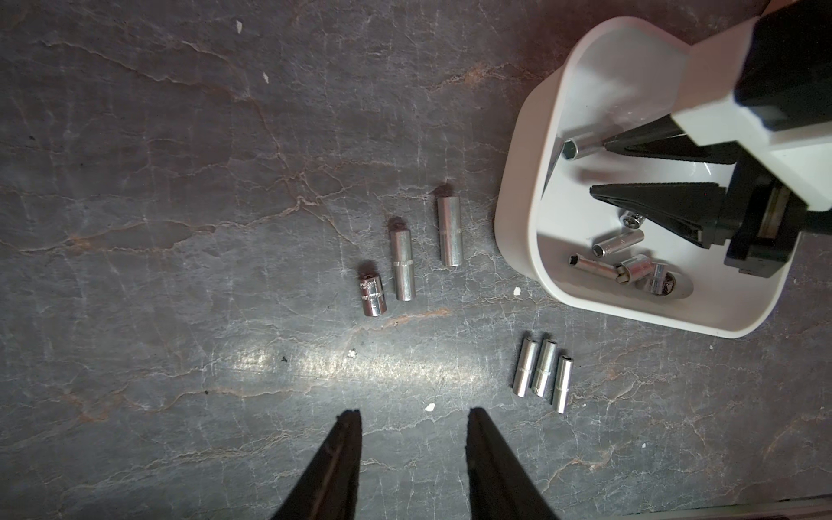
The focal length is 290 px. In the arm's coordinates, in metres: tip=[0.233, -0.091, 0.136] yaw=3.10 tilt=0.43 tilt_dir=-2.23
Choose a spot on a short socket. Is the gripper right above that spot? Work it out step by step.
Short socket: at (374, 304)
Going straight down, the gripper lands at: (370, 313)
Offset right in the image ≈ 0.002 m
Offset up in the image ≈ 0.007 m
Image right, in the arm's axes = (cos(yaw), sin(yaw)) = (cos(3.10), sin(3.10)) = (-0.999, 0.042)
Image up, in the arm's axes = (-sin(yaw), cos(yaw)) = (-0.042, -0.999)
Move = offset right × image right + offset up × image up = 0.002 × (-0.999, 0.042) + 0.007 × (-0.042, -0.999) = (-0.002, -0.007) m
Goal = tip + move = (0.233, -0.091) + (-0.002, -0.007) = (0.231, -0.098) m
Length of the move = √((-0.002)² + (-0.007)²) = 0.007 m
Lined up (within 0.02 m)? 0.007 < 0.02, so yes
